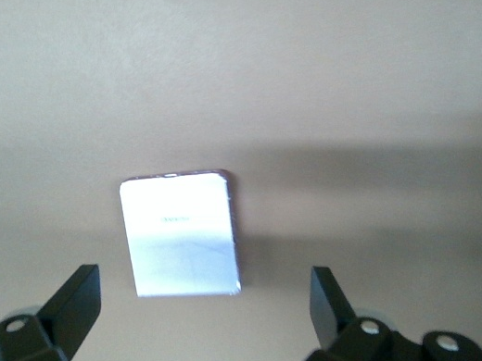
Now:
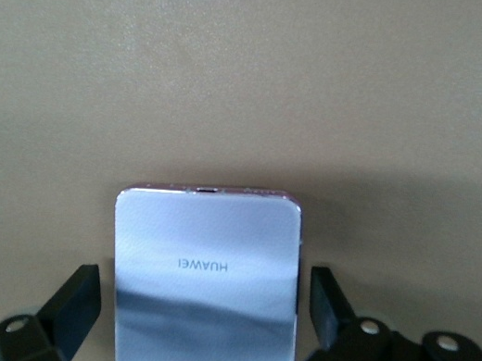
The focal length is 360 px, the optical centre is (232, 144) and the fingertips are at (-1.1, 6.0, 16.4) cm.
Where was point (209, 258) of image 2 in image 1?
[178, 215]
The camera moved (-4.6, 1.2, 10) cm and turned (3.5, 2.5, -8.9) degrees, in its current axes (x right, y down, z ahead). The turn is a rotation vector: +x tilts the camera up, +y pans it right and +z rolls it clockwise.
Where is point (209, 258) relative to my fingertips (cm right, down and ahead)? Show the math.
Match in image 1: (178, 215)
Lens distortion: small
Corrected for the turn = (178, 215) rotated by (-3.5, -2.5, 8.9) degrees = (149, 228)
Shift in x = 149 - 209 = -60 px
Pixels from centre = 149 - 232 = -83 px
Depth = (focal length * move right - pixels from centre * move ahead) / shift = (360 * (-4.6) - (-83) * 10) / (-60) = (-1656 - (-830)) / (-60) = -826 / (-60) = 13.8 cm
Right of the camera = (x - centre x) * depth / focal length = (209 - 232) * 13.8 / 360 = -0.9 cm
Down from the camera = (y - centre y) * depth / focal length = (258 - 144) * 13.8 / 360 = 4.4 cm
Offset = (right, down, depth) - fingertips = (-0.9, 4.4, 13.8) - (-1.1, 6.0, 16.4) = (0.2, -1.6, -2.6) cm
If I closed now, would that point be between the fingertips? no
